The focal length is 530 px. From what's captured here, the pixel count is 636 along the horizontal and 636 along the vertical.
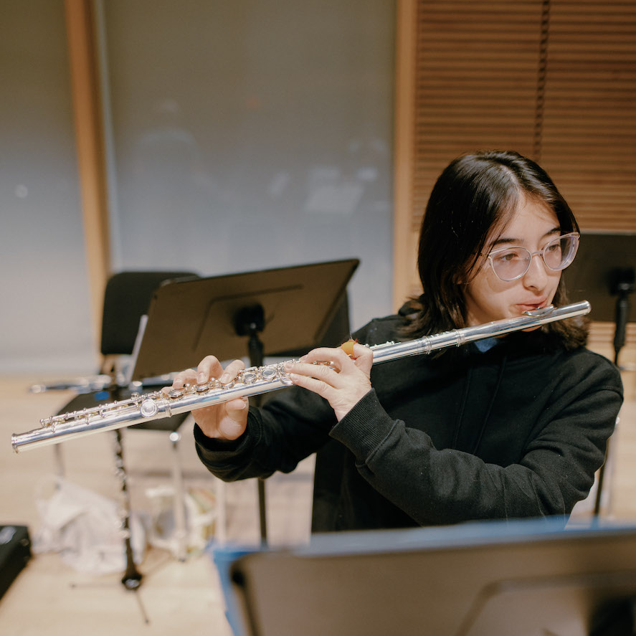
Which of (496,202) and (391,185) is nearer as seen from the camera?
(496,202)

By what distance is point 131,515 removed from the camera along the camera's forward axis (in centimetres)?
215

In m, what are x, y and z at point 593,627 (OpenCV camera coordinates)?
(0.31, 0.35, 0.60)

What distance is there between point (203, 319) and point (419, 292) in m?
0.62

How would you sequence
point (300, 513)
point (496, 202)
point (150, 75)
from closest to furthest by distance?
point (496, 202)
point (300, 513)
point (150, 75)

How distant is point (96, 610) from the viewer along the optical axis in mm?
1824

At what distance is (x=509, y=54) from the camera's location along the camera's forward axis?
305 centimetres

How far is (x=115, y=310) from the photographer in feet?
7.72

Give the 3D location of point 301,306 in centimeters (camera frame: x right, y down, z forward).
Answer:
(-5, -4, 168)

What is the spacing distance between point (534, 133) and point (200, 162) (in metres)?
2.07

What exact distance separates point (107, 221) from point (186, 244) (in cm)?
53

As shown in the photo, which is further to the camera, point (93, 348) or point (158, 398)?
point (93, 348)

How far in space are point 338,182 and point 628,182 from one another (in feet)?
5.76

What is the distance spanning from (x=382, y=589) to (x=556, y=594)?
0.19 meters

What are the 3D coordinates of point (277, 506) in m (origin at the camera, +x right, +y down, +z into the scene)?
(-0.18, 0.84, 2.38)

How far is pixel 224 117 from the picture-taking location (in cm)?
339

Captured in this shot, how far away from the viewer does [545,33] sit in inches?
120

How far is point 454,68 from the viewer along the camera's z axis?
121 inches

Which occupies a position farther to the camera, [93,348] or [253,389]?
[93,348]

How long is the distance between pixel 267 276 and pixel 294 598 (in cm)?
106

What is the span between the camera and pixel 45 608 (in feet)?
6.00

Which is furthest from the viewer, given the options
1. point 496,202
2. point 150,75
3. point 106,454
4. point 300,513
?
point 150,75

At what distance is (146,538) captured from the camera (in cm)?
214
